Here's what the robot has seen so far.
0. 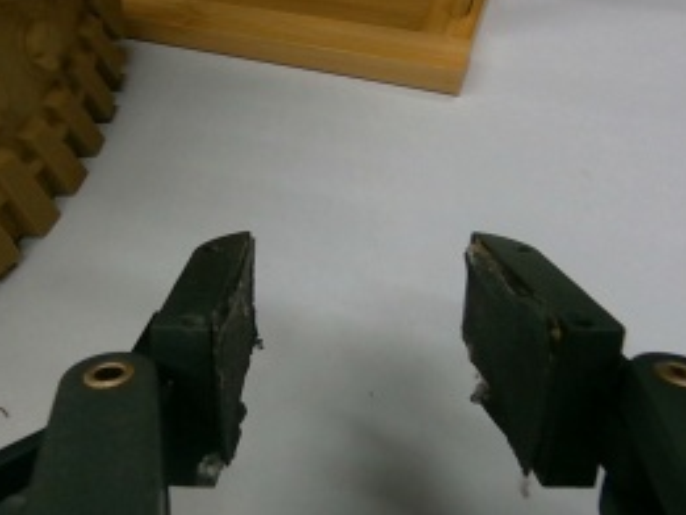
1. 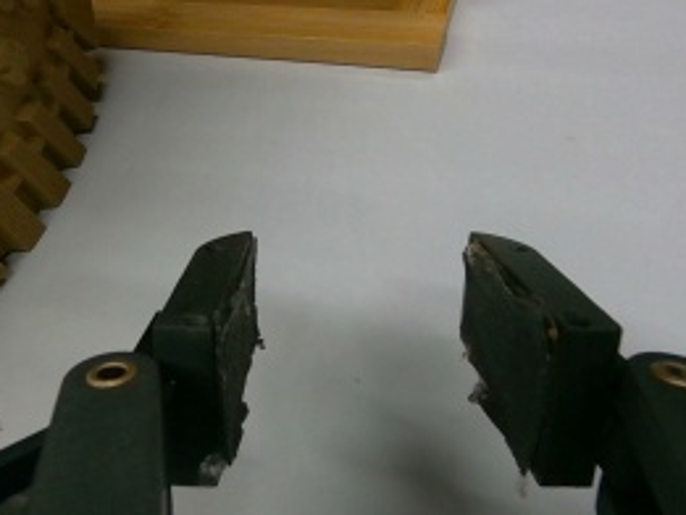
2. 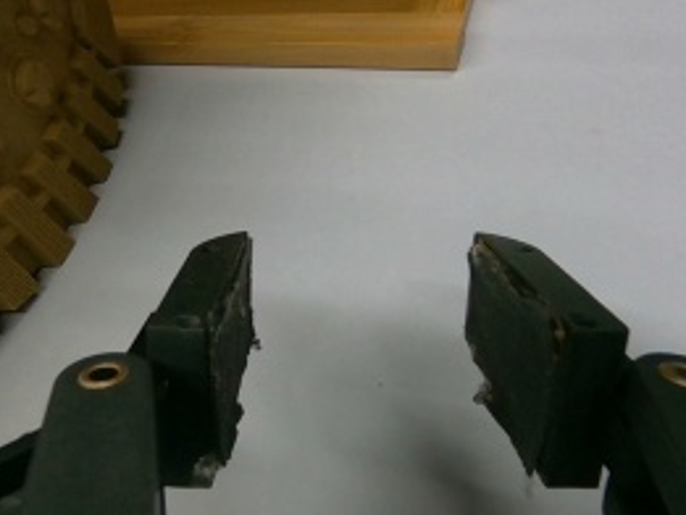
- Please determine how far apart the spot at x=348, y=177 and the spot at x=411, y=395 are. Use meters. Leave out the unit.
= 0.072
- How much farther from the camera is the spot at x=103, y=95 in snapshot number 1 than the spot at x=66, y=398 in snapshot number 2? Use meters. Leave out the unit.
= 0.145
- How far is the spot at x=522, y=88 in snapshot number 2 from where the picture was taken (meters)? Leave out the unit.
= 0.184
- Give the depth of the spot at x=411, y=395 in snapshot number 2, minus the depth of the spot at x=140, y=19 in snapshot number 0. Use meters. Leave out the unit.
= -0.089
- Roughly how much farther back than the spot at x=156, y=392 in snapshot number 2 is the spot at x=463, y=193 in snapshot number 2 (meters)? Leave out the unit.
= 0.091
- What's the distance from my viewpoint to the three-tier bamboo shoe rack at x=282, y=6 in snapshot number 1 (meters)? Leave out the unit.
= 0.209
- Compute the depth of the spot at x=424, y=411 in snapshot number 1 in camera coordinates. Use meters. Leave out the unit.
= 0.127
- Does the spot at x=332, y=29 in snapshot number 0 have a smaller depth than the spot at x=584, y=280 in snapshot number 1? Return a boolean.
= false
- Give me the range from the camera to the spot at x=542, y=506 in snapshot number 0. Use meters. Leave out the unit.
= 0.120
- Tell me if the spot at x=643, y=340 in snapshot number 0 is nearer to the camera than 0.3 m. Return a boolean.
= true
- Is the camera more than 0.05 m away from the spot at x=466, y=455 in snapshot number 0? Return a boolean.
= true
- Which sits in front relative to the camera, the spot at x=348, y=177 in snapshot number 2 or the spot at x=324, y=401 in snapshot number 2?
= spot at x=324, y=401 in snapshot number 2
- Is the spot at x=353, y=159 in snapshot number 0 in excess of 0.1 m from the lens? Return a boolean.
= true
